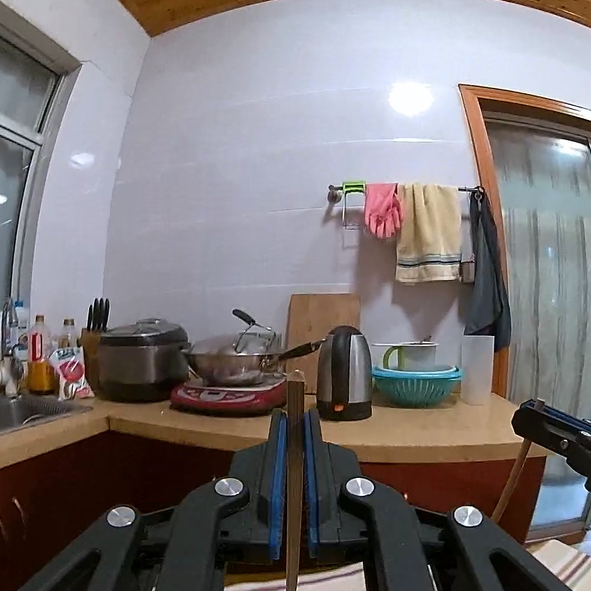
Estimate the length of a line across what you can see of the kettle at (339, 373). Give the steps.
Actual size ≈ 13.5 cm
Edges: (317, 373), (371, 373)
Size in pixels = 371 - 317 = 54 px
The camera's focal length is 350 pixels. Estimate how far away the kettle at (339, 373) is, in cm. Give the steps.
Distance = focal length * actual size / size in pixels = 350 * 13.5 / 54 = 87.5 cm
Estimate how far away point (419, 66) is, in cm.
115.1
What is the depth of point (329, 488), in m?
0.081
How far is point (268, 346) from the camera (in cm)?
95.1
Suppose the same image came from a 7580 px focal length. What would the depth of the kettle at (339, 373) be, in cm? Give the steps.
Distance = focal length * actual size / size in pixels = 7580 * 13.5 / 54 = 1895.0 cm
